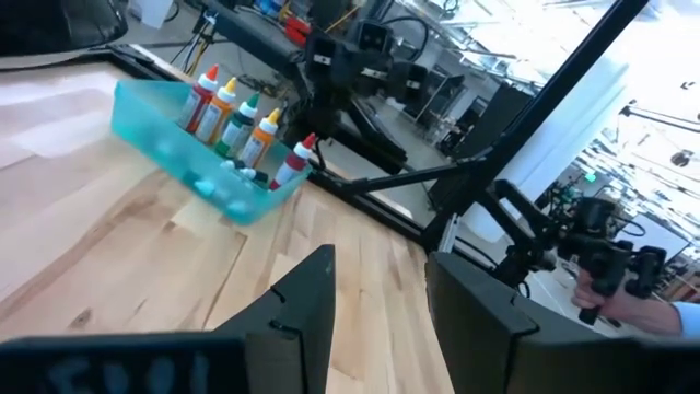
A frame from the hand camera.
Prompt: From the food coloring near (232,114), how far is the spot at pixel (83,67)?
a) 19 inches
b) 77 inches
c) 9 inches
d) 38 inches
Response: c

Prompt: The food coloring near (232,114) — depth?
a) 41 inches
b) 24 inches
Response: b

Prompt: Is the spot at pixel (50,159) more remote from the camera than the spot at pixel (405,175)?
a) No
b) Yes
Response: a

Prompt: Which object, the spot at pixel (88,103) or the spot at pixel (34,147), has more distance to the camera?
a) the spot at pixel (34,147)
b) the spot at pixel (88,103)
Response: b

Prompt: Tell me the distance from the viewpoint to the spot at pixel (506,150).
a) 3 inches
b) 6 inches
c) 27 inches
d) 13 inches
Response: c

